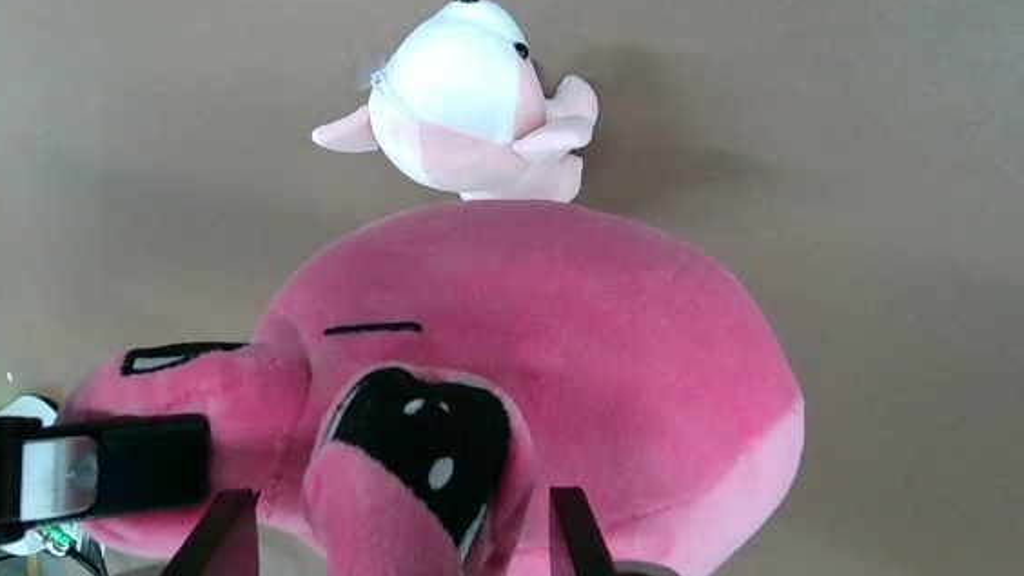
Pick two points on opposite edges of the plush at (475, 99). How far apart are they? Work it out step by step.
True size ≈ 12.2 cm
Opposite edges: (386, 64), (587, 143)
Apparent size = √((587 − 386)² + (143 − 64)²) = 216 px
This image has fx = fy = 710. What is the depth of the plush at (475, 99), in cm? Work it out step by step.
Distance = focal length × true size / apparent size = 710 × 12.2 / 216 = 40.1 cm
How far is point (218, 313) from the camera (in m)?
0.740
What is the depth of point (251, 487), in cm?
18.0
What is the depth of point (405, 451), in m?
0.141
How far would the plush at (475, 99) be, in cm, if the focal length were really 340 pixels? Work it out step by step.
Distance = focal length × true size / apparent size = 340 × 12.2 / 216 = 19.2 cm
